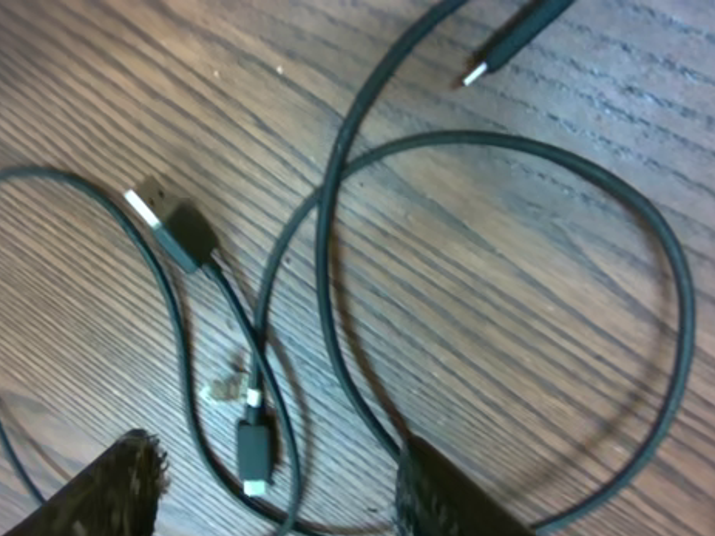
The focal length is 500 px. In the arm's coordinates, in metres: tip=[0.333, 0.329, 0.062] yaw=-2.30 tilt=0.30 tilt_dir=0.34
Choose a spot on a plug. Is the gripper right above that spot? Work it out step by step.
Plug: at (184, 232)
Where the gripper would land: (339, 331)
Offset right in the picture ≈ -0.047 m
Offset up in the picture ≈ 0.029 m
Picture right, in the arm's axes = (cos(yaw), sin(yaw)) = (cos(-2.30), sin(-2.30)) = (-0.666, -0.746)
Picture up, in the arm's axes = (-sin(yaw), cos(yaw)) = (0.746, -0.666)
Move = offset right × picture right + offset up × picture up = -0.047 × (-0.666, -0.746) + 0.029 × (0.746, -0.666) = (0.053, 0.016) m
Goal = tip + move = (0.333, 0.329) + (0.053, 0.016) = (0.386, 0.345) m
Length of the move = √(0.053² + 0.016²) = 0.055 m
Lined up (within 0.02 m)? 0.055 ≥ 0.02, so no
